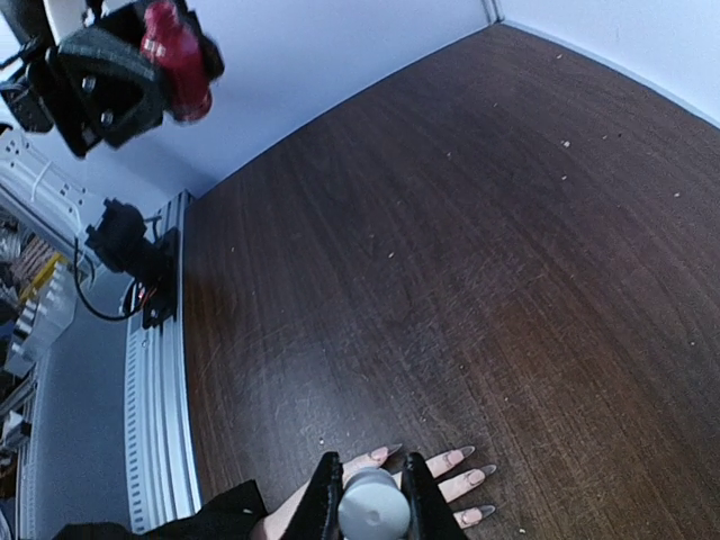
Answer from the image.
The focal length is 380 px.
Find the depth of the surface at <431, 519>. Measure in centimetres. 6.0 centimetres
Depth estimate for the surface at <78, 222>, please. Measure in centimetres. 41.3 centimetres
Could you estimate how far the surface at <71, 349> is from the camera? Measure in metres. 0.589 metres
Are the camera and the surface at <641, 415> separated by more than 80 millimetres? yes
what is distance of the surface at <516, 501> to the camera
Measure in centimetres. 22.0 centimetres
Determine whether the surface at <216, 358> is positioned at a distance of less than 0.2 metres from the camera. no
